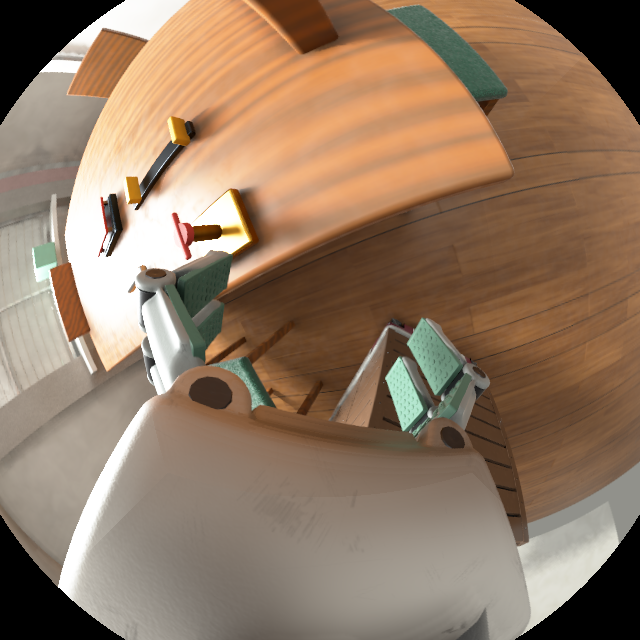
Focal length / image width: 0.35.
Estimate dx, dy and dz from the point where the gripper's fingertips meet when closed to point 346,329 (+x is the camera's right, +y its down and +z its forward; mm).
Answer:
(129, 44, 957)

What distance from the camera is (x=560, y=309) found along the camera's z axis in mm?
642

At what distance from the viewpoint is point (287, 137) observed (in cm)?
19.7

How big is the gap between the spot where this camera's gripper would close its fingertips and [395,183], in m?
0.17

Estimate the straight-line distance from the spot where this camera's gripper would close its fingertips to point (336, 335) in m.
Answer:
0.99

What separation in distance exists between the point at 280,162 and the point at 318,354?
1.05m

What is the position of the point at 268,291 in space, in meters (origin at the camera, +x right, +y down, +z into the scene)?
(-0.271, -0.150, 1.162)

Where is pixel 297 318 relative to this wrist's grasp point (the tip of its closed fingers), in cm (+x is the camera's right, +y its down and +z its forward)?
(-11.6, -1.0, 103.0)

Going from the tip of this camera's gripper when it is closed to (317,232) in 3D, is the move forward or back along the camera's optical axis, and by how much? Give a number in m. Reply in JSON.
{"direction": "forward", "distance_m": 0.101}

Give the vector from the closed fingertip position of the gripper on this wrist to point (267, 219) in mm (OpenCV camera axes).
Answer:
(-62, -121, 115)

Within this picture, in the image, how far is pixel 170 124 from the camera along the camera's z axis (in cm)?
19.3

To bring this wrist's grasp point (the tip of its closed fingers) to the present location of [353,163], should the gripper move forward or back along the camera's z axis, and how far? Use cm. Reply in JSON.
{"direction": "forward", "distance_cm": 6.1}

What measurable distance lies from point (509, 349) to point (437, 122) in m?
1.10

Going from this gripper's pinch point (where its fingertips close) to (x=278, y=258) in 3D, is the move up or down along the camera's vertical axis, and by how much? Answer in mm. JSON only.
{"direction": "up", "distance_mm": 76}

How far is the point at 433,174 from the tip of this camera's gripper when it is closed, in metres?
0.18

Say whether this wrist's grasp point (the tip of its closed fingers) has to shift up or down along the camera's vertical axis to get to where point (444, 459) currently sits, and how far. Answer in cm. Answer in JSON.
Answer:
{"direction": "down", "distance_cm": 2.7}

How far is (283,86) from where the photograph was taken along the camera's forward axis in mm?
168

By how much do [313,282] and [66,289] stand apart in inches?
56.04

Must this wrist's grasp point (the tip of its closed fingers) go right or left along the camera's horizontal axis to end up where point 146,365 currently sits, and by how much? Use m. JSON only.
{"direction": "left", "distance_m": 0.074}

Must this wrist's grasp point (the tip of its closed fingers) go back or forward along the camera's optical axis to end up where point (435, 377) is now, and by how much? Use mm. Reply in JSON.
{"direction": "back", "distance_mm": 31}
